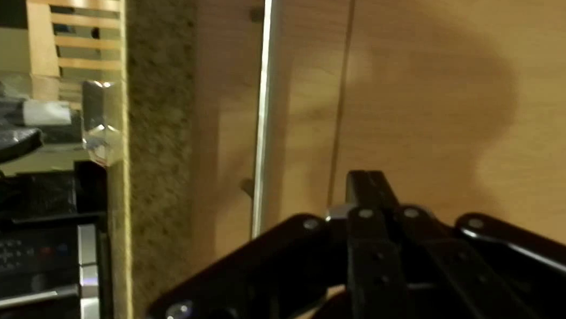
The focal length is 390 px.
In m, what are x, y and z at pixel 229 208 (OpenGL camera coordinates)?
(-0.039, -0.036, -0.285)

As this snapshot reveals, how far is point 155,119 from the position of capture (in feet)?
0.77

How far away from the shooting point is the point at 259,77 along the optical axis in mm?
270

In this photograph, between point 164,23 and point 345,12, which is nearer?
point 164,23

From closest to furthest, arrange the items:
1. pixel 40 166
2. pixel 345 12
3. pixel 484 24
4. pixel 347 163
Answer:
pixel 345 12, pixel 347 163, pixel 484 24, pixel 40 166

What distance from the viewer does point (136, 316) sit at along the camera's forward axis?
0.856ft

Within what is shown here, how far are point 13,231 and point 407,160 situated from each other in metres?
0.73

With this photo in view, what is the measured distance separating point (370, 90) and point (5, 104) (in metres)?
0.67

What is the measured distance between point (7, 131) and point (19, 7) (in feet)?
12.80

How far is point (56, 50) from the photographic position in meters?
1.16

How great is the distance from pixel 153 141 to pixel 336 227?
5.83 inches

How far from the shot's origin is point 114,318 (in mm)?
689

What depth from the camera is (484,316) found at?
0.07 m

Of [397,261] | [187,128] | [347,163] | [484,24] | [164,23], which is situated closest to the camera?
[397,261]

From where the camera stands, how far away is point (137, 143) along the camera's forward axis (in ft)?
0.77

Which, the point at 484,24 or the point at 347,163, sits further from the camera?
the point at 484,24

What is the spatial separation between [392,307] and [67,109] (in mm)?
839

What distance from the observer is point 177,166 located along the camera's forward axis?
0.814ft

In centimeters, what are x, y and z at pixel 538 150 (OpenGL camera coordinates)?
(30.6, 1.1, -46.3)

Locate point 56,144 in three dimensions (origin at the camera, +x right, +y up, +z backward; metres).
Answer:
(-0.434, 0.028, -0.772)

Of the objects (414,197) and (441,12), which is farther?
(414,197)

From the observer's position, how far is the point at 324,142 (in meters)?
0.32

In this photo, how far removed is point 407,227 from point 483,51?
0.33 meters
